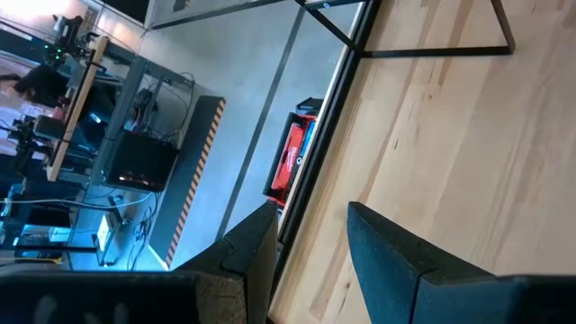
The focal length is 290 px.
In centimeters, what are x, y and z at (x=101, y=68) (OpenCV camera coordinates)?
(-164.1, -83.2, 251.0)

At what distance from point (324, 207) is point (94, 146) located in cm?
282.2

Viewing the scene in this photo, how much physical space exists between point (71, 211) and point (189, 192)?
76.37 inches

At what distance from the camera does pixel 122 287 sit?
3.5 centimetres

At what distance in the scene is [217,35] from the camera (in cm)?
287.5

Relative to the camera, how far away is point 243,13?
2.63 meters

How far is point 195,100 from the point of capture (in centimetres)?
285.0

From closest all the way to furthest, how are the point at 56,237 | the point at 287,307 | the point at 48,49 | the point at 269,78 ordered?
1. the point at 287,307
2. the point at 269,78
3. the point at 48,49
4. the point at 56,237

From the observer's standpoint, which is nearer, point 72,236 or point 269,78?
point 269,78

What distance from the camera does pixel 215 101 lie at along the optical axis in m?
2.58

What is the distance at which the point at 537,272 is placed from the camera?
0.27 m

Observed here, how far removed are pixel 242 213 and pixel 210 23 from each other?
2194 mm

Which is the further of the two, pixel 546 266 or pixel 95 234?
pixel 95 234

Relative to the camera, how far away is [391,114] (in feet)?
1.33

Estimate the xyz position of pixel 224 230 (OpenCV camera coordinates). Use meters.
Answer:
(-0.455, 0.463, 2.032)

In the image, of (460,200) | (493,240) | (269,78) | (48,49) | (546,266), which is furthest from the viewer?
(48,49)

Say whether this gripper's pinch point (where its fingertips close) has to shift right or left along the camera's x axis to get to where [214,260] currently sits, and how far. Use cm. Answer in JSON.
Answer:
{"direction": "left", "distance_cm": 2.6}

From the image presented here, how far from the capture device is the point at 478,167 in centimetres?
31.9

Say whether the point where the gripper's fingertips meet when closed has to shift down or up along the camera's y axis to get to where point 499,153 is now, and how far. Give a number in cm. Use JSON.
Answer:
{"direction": "up", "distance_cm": 3.1}

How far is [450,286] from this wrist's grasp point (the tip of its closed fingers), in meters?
0.06

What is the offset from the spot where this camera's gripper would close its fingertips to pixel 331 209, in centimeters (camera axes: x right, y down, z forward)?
(5.2, 4.8, 32.6)

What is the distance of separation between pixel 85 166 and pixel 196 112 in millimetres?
1115

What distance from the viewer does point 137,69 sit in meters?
2.73

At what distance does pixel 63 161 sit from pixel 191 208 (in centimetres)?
125.9

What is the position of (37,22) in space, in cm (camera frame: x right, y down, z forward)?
(-298.5, -167.3, 341.3)

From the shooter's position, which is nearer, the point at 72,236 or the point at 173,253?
the point at 173,253

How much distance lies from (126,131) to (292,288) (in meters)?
2.63
